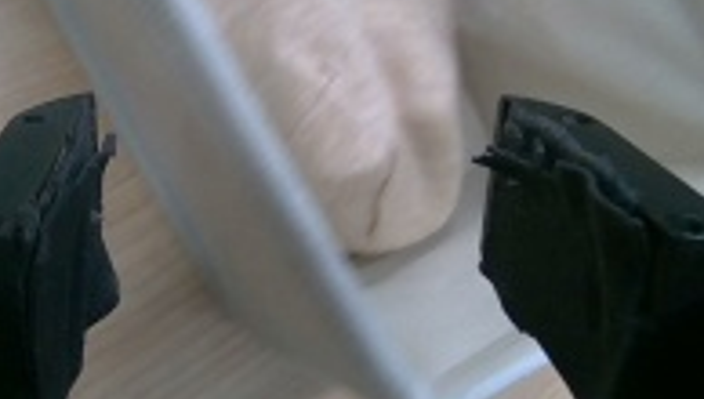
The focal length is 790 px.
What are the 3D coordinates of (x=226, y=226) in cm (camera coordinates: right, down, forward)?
(-3.0, 0.6, 18.3)

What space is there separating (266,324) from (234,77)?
9.5cm

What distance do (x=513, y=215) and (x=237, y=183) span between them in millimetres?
68

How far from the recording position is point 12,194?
0.244 ft

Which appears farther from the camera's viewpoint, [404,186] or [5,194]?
[404,186]

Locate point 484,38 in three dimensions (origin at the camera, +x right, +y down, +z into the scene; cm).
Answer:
(3.7, -4.6, 23.0)

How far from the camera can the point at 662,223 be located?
7.9 centimetres

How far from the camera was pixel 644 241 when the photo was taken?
8.0 centimetres

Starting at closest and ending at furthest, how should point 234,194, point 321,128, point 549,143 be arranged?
point 549,143, point 234,194, point 321,128

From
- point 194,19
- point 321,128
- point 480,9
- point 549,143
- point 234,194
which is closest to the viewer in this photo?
point 549,143

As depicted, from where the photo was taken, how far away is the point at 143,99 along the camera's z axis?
185 millimetres

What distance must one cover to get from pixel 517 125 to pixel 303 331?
0.09 m

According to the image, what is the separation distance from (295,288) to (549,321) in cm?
7.6

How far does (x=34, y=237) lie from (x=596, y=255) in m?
0.06

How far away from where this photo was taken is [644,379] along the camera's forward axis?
3.24 inches

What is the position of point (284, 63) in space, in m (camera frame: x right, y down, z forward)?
(-0.016, -0.033, 0.188)

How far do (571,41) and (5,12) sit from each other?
0.483 ft

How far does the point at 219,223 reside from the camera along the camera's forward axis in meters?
0.19

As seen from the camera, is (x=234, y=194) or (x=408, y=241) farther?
(x=408, y=241)

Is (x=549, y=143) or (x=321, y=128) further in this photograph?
(x=321, y=128)

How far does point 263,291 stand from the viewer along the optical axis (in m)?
0.19

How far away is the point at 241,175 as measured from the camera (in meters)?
0.15

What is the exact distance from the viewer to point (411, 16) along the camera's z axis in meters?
0.20
